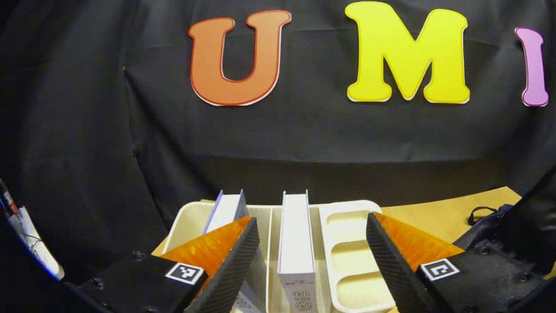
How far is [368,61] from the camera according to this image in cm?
43.4

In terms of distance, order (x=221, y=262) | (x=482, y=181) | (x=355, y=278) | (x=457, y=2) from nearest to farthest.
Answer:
1. (x=221, y=262)
2. (x=355, y=278)
3. (x=457, y=2)
4. (x=482, y=181)

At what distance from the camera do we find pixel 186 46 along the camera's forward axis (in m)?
0.51

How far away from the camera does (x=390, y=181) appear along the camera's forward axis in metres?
0.53

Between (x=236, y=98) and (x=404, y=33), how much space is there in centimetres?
47.4

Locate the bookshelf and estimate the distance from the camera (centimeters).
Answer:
(352, 260), 25.9 centimeters

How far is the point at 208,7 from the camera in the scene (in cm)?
45.4

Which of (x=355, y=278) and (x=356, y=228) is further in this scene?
(x=356, y=228)

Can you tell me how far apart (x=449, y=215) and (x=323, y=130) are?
473mm

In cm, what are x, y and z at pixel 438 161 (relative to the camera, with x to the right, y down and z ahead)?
(43.3, 3.4, 47.3)

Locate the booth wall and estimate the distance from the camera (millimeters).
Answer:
[311,144], 542 millimeters

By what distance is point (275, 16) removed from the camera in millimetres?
442

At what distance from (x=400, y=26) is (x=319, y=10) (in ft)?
0.70

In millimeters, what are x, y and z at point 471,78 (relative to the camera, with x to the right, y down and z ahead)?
(509, -219, 363)

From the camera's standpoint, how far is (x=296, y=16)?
43.3 cm

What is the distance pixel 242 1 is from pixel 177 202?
2.564ft

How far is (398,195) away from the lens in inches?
21.54

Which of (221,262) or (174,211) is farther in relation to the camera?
(174,211)

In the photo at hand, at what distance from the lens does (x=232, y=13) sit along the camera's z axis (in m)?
0.46
